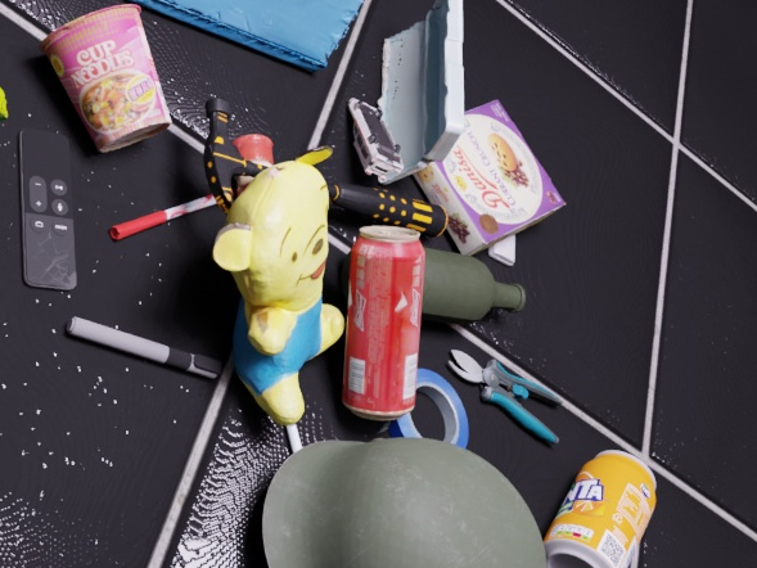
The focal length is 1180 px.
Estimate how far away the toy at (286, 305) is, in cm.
100.9
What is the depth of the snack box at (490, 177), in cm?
130.2
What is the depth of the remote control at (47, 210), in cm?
100.4
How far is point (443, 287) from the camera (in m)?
1.147
